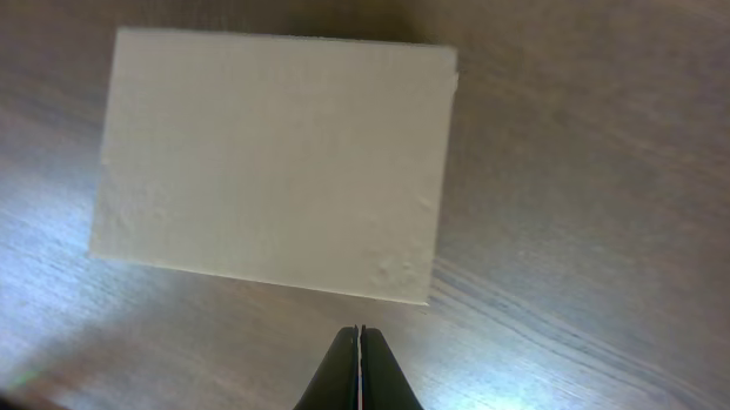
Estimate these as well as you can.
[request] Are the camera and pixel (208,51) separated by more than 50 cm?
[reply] No
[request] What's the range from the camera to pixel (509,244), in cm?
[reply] The depth of pixel (509,244) is 31.0 cm.
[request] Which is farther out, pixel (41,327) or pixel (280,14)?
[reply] As for pixel (41,327) and pixel (280,14), the farther away is pixel (41,327).
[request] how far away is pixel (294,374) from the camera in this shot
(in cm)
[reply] From the lens, pixel (294,374) is about 34.9 cm away.
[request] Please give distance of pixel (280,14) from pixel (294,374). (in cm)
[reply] Pixel (280,14) and pixel (294,374) sit about 31.3 cm from each other.
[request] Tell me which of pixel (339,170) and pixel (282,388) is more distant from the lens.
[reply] Between pixel (339,170) and pixel (282,388), the one lying at greater depth is pixel (282,388).
